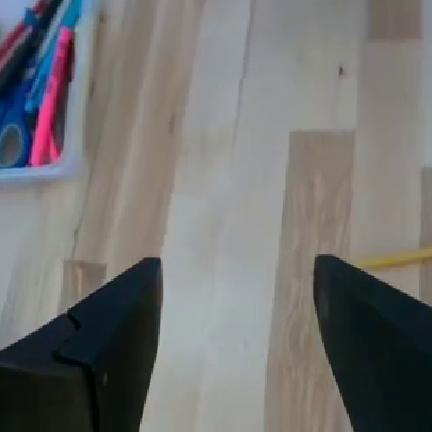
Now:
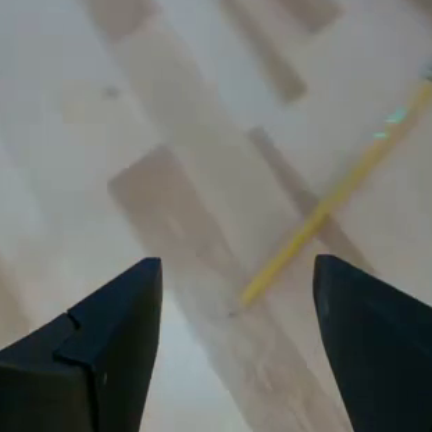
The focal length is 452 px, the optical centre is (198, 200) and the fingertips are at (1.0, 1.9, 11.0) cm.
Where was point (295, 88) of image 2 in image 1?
out of view
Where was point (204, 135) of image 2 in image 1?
[389, 146]
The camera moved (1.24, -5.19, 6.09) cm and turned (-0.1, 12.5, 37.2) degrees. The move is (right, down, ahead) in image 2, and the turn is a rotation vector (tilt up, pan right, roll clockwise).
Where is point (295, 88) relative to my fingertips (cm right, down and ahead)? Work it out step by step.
Same point in image 1: out of view, so can't triangulate
Depth by eye ≈ 26.7 cm
Right of the camera = (x - centre x) * depth / focal length = (295 - 198) * 26.7 / 452 = 5.7 cm
Down from the camera = (y - centre y) * depth / focal length = (88 - 200) * 26.7 / 452 = -6.6 cm
Offset = (right, down, depth) - fingertips = (5.7, -6.6, 26.7) - (1.0, 1.9, 11.0) = (4.7, -8.5, 15.7) cm
If I closed now, would that point be between the fingertips? no
